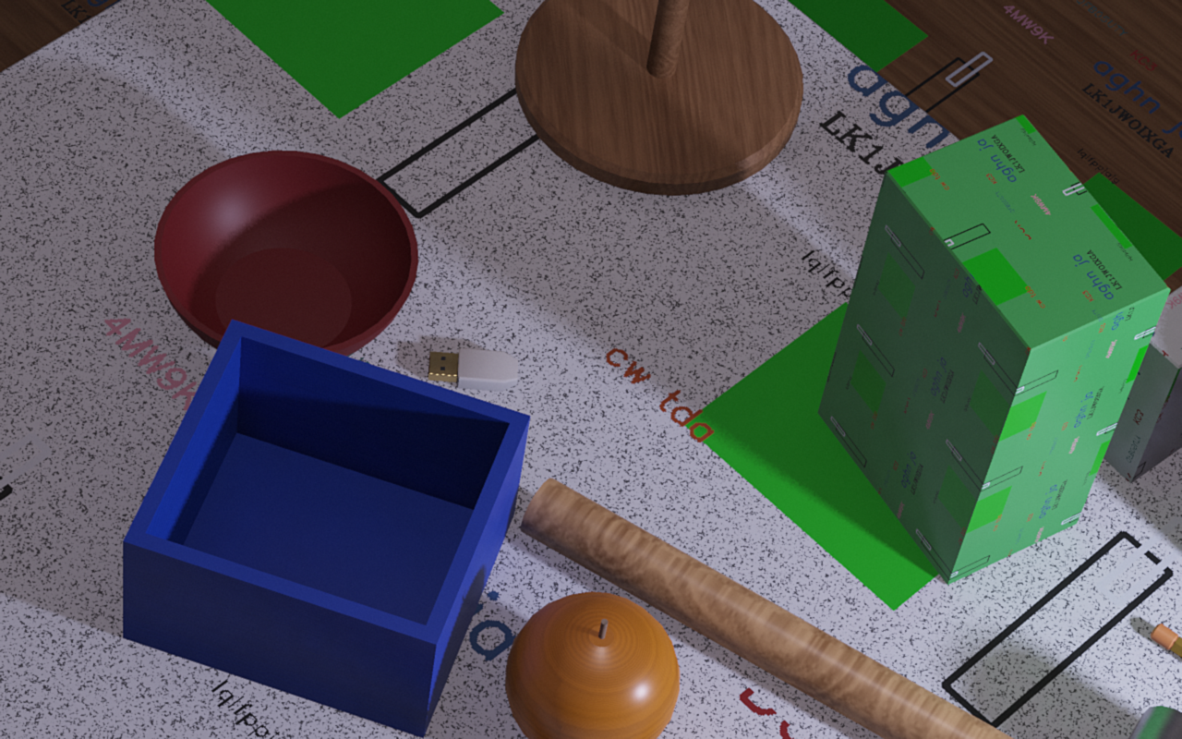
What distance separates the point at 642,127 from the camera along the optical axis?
4.887ft

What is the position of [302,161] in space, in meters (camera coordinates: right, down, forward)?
(-0.121, -0.087, 1.429)

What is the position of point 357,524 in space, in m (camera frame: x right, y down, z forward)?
(-0.093, 0.062, 1.363)

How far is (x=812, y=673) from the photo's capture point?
4.342 feet

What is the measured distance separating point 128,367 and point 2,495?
81 mm

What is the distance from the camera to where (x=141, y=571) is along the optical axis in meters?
1.281

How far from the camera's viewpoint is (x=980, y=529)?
4.443ft

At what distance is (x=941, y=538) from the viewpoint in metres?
1.369

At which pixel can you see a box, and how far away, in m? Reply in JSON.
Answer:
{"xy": [988, 346], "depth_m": 1.279}

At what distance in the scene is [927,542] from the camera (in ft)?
4.530

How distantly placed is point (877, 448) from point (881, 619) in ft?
0.234

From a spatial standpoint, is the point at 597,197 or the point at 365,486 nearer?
the point at 365,486

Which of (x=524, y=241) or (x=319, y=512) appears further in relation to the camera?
(x=524, y=241)

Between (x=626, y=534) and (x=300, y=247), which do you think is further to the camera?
(x=300, y=247)

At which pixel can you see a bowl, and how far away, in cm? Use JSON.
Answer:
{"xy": [286, 250], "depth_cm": 144.0}

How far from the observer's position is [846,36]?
2690mm

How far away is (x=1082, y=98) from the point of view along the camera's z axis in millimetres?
2679

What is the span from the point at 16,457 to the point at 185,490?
0.089 m

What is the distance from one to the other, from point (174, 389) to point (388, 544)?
115 millimetres
